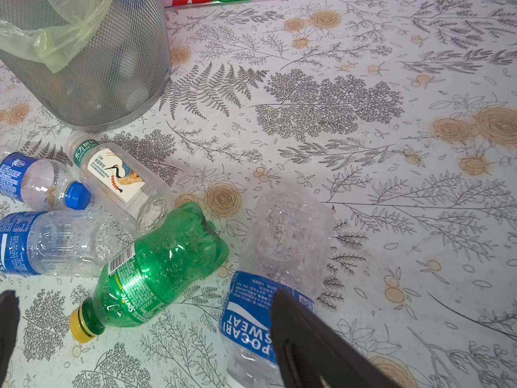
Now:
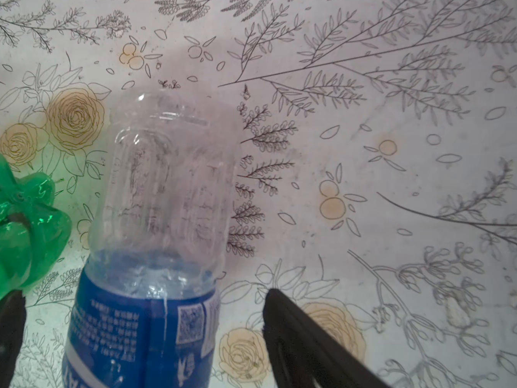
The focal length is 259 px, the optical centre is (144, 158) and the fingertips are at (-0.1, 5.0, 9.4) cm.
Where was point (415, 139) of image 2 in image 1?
[455, 265]
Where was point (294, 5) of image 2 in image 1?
[365, 169]
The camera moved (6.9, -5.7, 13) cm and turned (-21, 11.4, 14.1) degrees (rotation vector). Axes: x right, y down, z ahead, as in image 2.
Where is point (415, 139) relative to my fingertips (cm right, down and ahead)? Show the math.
Match in image 1: (455, 265)
Lens distortion: small
Without the rotation = (455, 265) rotated by (21, -11.4, -14.1) degrees = (350, 99)
Parallax in x = 350 − 415 = -65 px
Pixels from centre = 350 − 144 = 206 px
Depth = (focal length × move right − pixels from centre × move ahead) ÷ parallax = (259 × 6.9 − 206 × 13) ÷ (-65) = (1787.1 − 2678) ÷ (-65) = -890.9 ÷ (-65) = 13.7 cm
Right of the camera = (x − centre x) × depth ÷ focal length = (415 − 144) × 13.7 ÷ 259 = 14.3 cm
Down from the camera = (y − centre y) × depth ÷ focal length = (139 − 158) × 13.7 ÷ 259 = -1.0 cm
From the fingertips = (right, down, depth) − fingertips = (14.3, -1.0, 13.7) − (-0.1, 5.0, 9.4) = (14.4, -6.0, 4.3) cm
Between the fingers? no
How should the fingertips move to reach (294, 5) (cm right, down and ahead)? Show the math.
Match in image 1: (365, 169)
Lens distortion: small, but non-square pixels can throw off triangulation
Estimated depth ≈ 15.4 cm
Right of the camera ≈ 9.0 cm
Down from the camera ≈ -8.5 cm
From the fingertips = (right, down, depth) − fingertips = (9.0, -8.5, 15.4) − (-0.1, 5.0, 9.4) = (9.1, -13.5, 6.0) cm
Between the fingers? no
